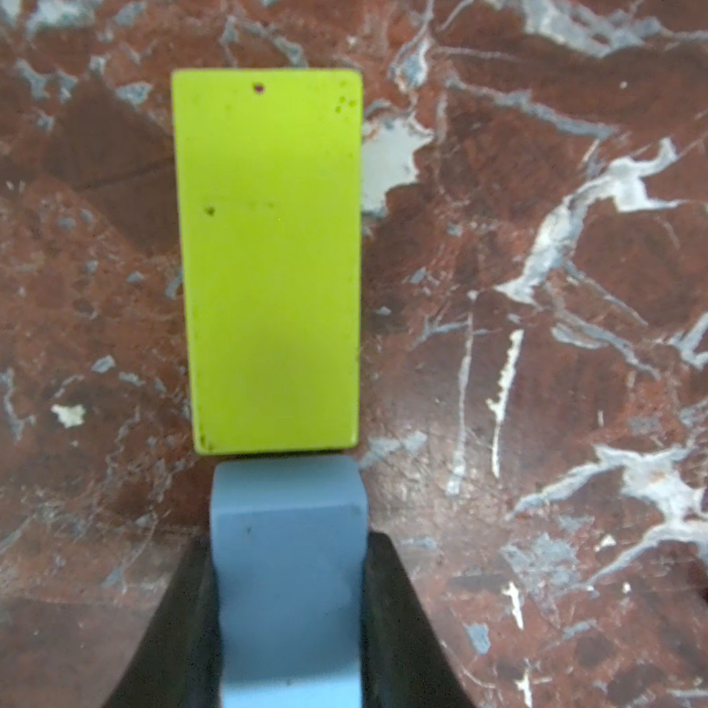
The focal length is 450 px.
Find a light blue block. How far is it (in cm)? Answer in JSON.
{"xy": [288, 507], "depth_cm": 8.0}
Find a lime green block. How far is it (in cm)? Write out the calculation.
Location: (266, 127)
Edge pixels: (183, 262), (360, 262)
Size in pixels = 360 - 183 = 177 px
Physical size ≈ 2.9 cm
Depth = focal length · physical size / size in pixels = 450 · 2.9 / 177 = 7.4 cm
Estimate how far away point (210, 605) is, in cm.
8.2
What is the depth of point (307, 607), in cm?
8.4
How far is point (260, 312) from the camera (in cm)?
7.7
